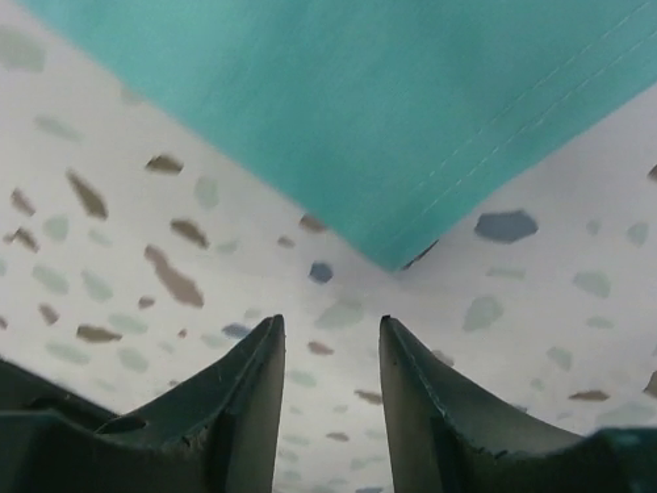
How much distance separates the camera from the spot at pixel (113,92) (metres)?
around 0.127 metres

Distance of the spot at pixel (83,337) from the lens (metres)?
around 0.214 metres

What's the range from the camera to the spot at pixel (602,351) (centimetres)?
around 16.8 centimetres

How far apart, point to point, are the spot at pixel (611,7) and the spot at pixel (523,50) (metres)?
around 0.017 metres

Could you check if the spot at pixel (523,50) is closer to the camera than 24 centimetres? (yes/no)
yes

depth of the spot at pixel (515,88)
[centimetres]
around 11.0 centimetres

